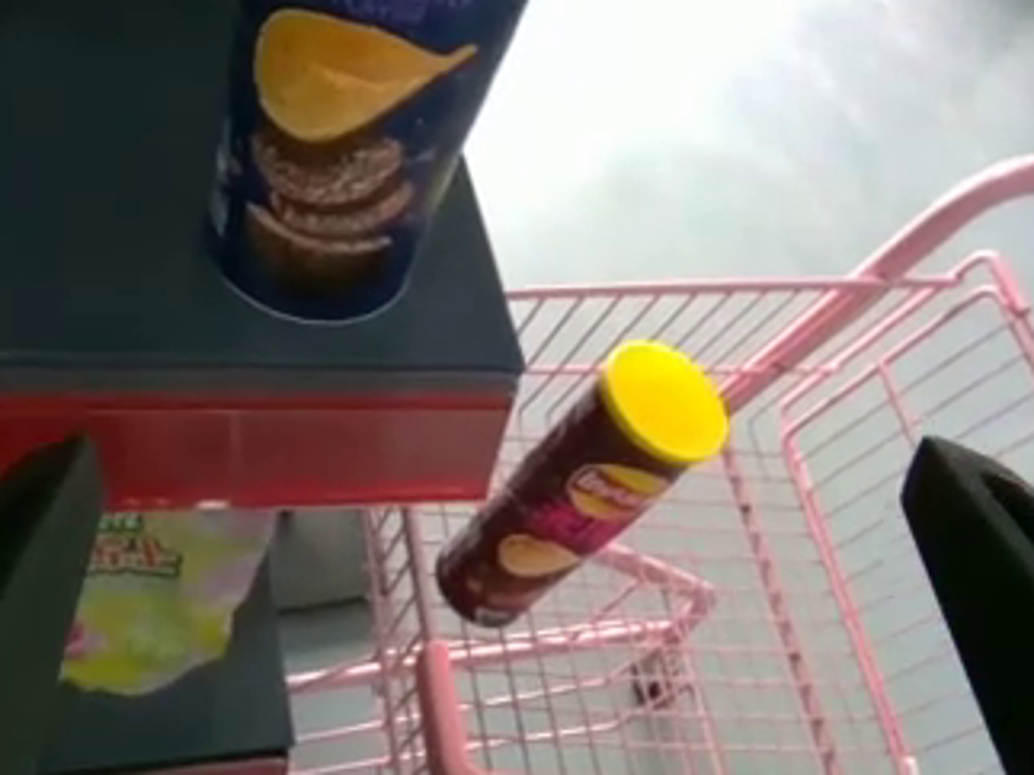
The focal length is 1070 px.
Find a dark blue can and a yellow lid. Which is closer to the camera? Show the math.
Dark blue can: pixel (356, 107), depth ≈ 24.9 cm
Yellow lid: pixel (667, 405), depth ≈ 51.0 cm
Comparison: 24.9 < 51.0
Closer to the camera: dark blue can
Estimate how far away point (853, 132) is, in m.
2.115
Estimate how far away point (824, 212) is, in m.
1.965
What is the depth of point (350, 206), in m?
0.275
